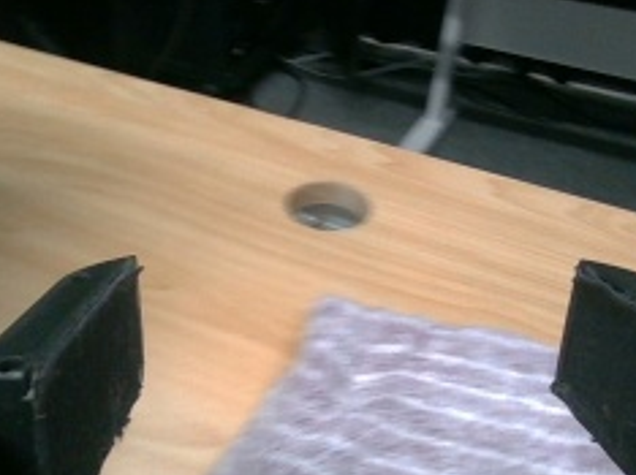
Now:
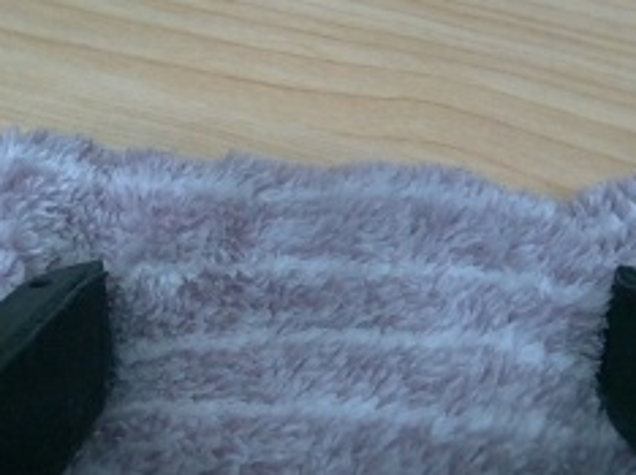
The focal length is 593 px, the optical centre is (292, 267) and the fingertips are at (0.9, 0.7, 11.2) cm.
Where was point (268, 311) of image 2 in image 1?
[433, 371]
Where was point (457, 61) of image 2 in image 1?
[507, 295]
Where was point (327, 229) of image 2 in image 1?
[456, 346]
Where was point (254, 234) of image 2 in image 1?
[426, 342]
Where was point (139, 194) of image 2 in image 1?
[380, 320]
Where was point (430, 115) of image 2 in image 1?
[492, 318]
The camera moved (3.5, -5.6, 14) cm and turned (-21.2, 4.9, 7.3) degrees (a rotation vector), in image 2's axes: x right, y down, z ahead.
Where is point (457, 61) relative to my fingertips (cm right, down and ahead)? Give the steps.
In image 1: (507, 295)
Lens distortion: small, but there's too little parallax to triangulate reliably
Depth by eye ≈ 15.2 cm
Right of the camera = (x - centre x) · depth / focal length = (457 - 292) · 15.2 / 593 = 4.2 cm
Down from the camera = (y - centre y) · depth / focal length = (61 - 267) · 15.2 / 593 = -5.3 cm
From the fingertips = (right, down, depth) - fingertips = (4.2, -5.3, 15.2) - (0.9, 0.7, 11.2) = (3.3, -6.0, 4.0) cm
If I closed now, would that point be between the fingertips? no
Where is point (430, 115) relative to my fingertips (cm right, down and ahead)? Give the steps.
In image 1: (492, 318)
Lens distortion: small
With the camera's turn undone = (492, 318) rotated by (21.2, -4.9, -7.3) degrees = (435, 72)
Shift in y = 72 - 115 = -43 px
Pixels from centre = 72 - 267 = -195 px
Depth = (focal length · move down - pixels from centre · move ahead) / shift = (593 · (-5.6) - (-195) · 14) / (-43) = (-3320.8 - (-2730)) / (-43) = -590.8 / (-43) = 13.7 cm
Right of the camera = (x - centre x) · depth / focal length = (430 - 292) · 13.7 / 593 = 3.2 cm
Down from the camera = (y - centre y) · depth / focal length = (115 - 267) · 13.7 / 593 = -3.5 cm
From the fingertips = (right, down, depth) - fingertips = (3.2, -3.5, 13.7) - (0.9, 0.7, 11.2) = (2.3, -4.2, 2.5) cm
If I closed now, would that point be between the fingertips? no
